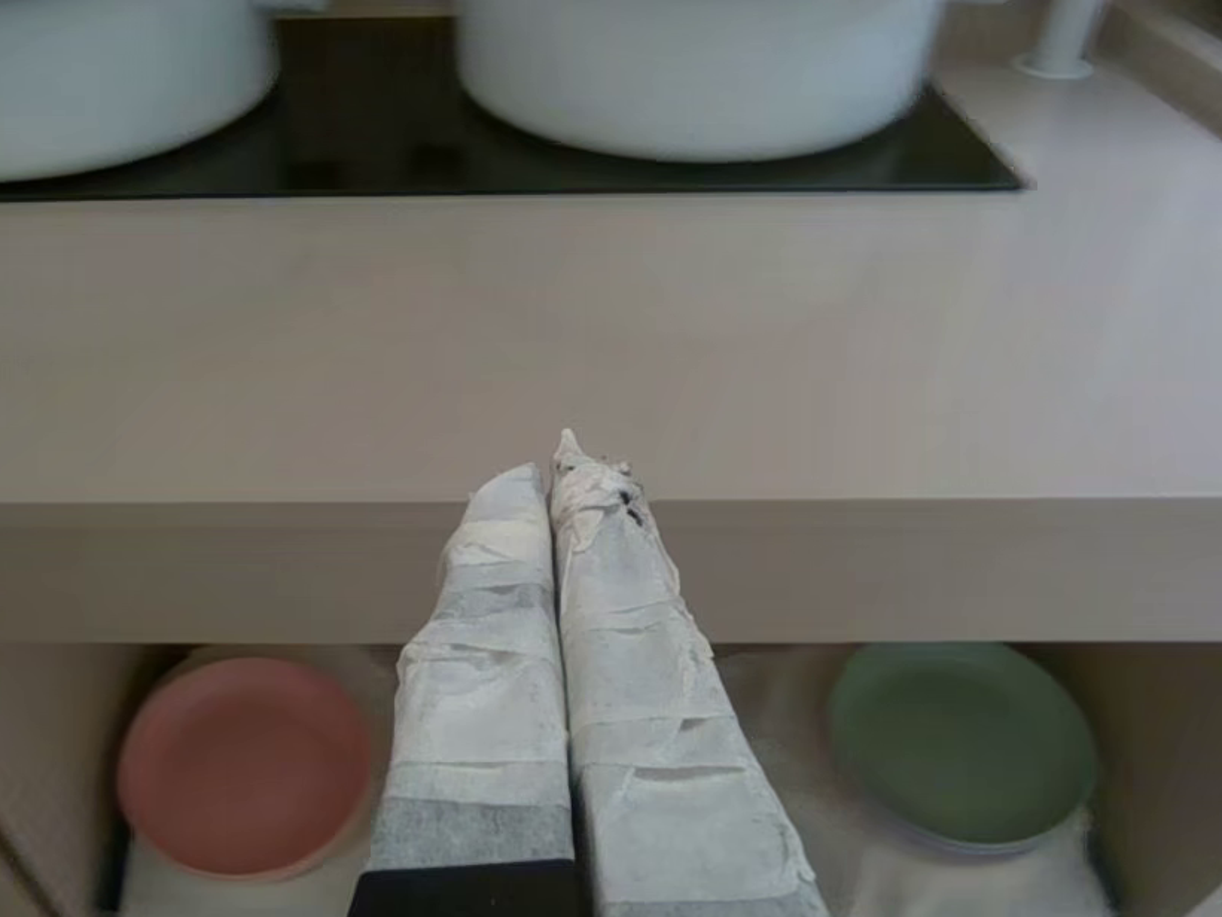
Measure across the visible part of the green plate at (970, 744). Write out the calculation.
Physical span ≈ 19.8 cm
Edges: (829, 744), (1096, 744)
Span in the image = 1096 - 829 = 267 px
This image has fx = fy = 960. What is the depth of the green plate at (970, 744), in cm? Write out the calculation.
Depth = focal length * physical span / span in the image = 960 * 19.8 / 267 = 71.2 cm
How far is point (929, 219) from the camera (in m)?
0.54
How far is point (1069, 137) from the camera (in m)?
0.61
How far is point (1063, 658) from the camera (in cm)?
76.6
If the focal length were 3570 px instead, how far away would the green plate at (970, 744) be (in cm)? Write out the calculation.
Depth = focal length * physical span / span in the image = 3570 * 19.8 / 267 = 264.7 cm
